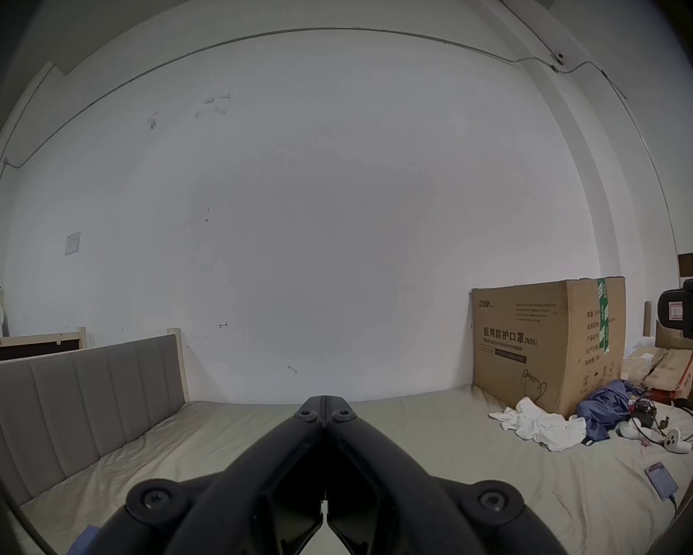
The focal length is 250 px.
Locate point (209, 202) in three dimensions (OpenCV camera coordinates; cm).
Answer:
(-72.2, -41.2, 113.7)

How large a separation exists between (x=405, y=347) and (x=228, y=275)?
92.8 cm

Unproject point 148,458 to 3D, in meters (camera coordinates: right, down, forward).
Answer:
(-0.601, 0.555, 0.440)

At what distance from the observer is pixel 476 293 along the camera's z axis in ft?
3.717

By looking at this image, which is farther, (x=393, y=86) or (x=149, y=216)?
(x=393, y=86)

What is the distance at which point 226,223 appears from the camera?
44.55 inches

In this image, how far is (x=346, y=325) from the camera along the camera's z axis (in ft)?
3.677

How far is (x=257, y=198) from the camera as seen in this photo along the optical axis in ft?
3.790

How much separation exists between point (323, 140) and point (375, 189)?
403 mm

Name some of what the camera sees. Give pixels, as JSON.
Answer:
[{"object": "phone", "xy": [661, 481]}]

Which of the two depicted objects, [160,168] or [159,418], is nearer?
[159,418]

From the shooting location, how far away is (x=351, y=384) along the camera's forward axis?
1090mm

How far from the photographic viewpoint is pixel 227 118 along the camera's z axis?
1199mm

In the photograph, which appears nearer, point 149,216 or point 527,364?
point 527,364

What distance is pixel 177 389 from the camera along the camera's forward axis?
90.9cm

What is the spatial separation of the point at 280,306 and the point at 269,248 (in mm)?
281

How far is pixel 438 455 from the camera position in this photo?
561mm

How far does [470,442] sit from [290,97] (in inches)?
74.46
